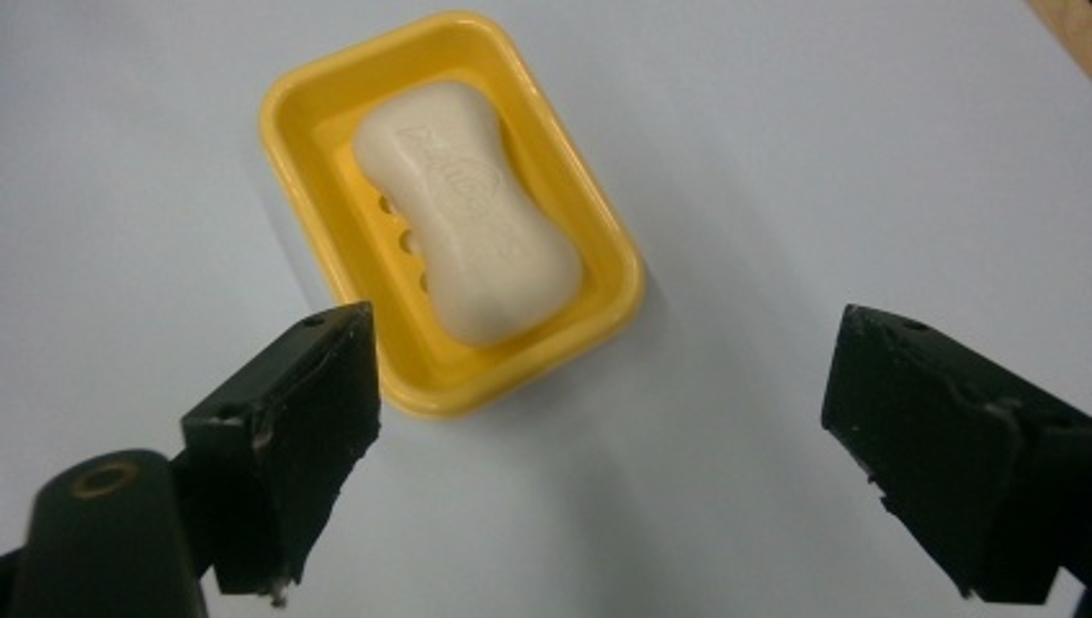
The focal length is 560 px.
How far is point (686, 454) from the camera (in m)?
0.208
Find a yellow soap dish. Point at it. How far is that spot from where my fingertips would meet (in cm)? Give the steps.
Where the fingertips would meet: at (589, 341), depth ~ 11.2 cm
Yellow soap dish: at (441, 377), depth ~ 18.4 cm
Forward = object depth - fingertip depth = 18.4 - 11.2 = 7.2 cm
Right of the fingertips ~ -4.3 cm
Down from the fingertips ~ 1.6 cm
Total distance = sqrt(forward**2 + right**2 + down**2) = sqrt(7.2**2 + (-4.3)**2 + 1.6**2) = 8.5 cm
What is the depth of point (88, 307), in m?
0.201
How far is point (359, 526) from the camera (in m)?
0.193
